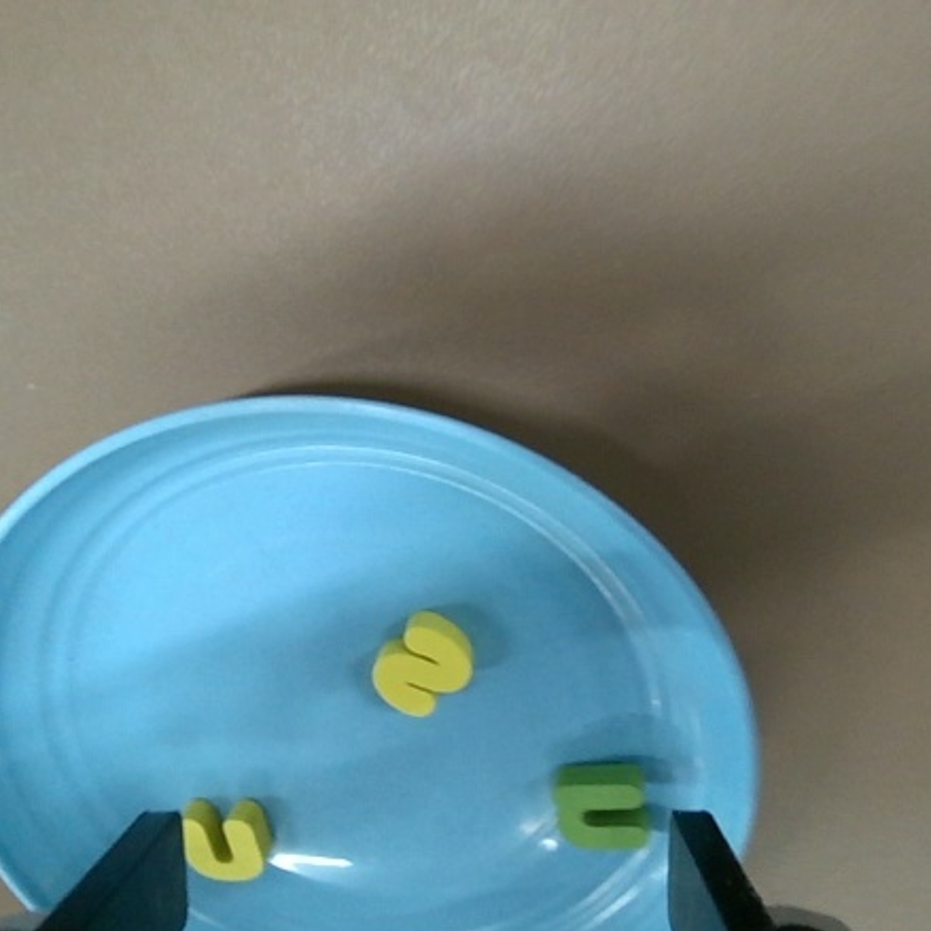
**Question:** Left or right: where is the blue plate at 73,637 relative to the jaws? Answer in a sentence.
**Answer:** The blue plate at 73,637 lies to the gripper's left.

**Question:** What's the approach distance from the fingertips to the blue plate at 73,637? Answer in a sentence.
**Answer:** In the gripper's forward direction, the gap from the tips to the blue plate at 73,637 measures 4.1 centimeters.

